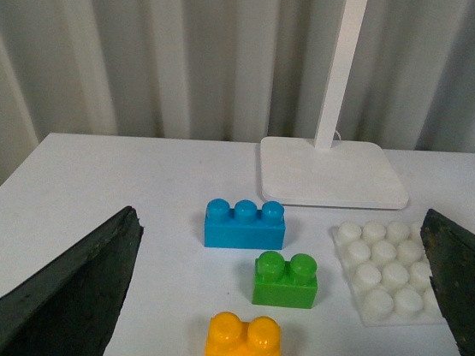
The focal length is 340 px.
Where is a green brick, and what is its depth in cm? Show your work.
Location: (284, 283)
Opposite edges: (255, 277), (317, 282)
Size in pixels = sqrt((317 - 255)^2 + (282 - 277)^2) = 62 px
Actual size: about 6.3 cm
Distance = focal length * actual size / size in pixels = 340 * 6.3 / 62 = 34.5 cm
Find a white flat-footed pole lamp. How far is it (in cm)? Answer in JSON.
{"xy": [323, 171], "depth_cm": 55.4}
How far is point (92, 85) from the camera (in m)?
0.632
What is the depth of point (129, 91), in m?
0.664
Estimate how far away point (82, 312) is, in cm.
7.2
